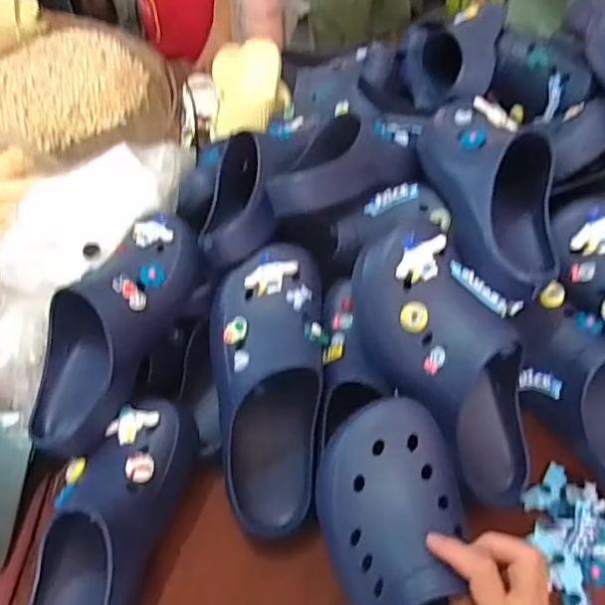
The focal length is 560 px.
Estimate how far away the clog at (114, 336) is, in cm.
60.1
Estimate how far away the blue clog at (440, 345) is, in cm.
53.2
